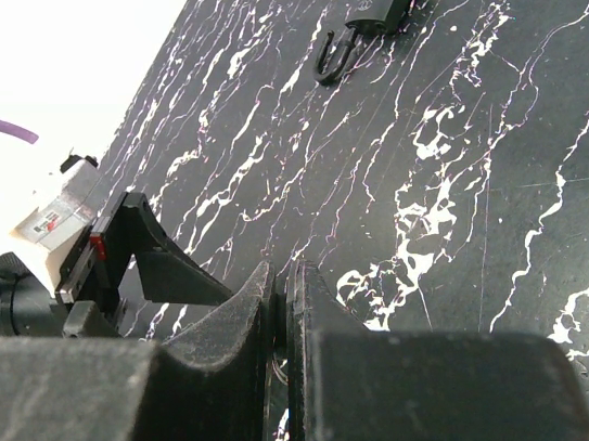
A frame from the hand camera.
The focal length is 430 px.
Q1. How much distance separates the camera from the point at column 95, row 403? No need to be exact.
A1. About 3 cm.

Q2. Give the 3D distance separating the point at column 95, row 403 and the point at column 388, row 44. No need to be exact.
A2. They're about 38 cm apart.

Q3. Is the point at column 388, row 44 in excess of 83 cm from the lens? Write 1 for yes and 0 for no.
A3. 0

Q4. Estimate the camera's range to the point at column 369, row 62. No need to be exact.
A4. Close to 37 cm.

